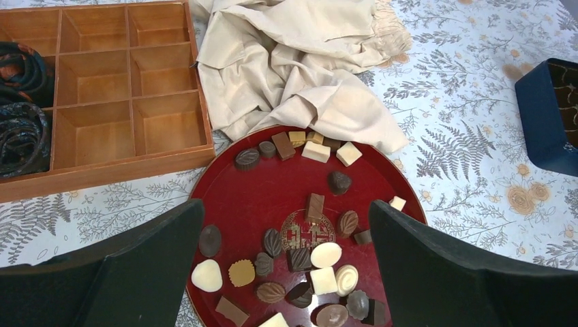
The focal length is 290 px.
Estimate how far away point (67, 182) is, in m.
0.33
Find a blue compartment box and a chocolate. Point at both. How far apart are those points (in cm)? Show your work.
Blue compartment box: at (546, 88), depth ≈ 46.1 cm
Chocolate: at (209, 238), depth ≈ 33.3 cm
Offset in the image plane ≈ 54.1 cm
Depth offset = 46.1 - 33.3 = 12.8 cm
Total distance = sqrt(offset in the image plane^2 + depth offset^2) = sqrt(54.1^2 + 12.8^2) = 55.6 cm
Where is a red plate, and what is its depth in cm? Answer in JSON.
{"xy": [255, 199], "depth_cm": 37.5}
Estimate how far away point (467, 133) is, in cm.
47.2
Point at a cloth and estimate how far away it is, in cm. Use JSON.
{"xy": [285, 49], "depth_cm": 43.0}
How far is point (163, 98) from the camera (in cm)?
37.5
